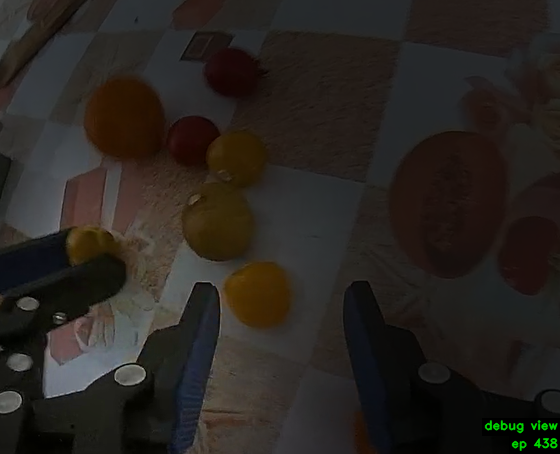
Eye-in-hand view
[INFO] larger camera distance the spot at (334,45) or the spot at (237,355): spot at (334,45)
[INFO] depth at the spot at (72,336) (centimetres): 17.1
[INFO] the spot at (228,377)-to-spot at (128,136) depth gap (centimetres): 2.2
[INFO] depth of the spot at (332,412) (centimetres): 12.9
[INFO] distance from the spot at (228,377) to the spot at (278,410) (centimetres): 2.2
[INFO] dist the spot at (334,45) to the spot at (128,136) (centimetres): 9.7
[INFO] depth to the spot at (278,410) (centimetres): 13.5
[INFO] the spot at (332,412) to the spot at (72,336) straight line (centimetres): 11.9
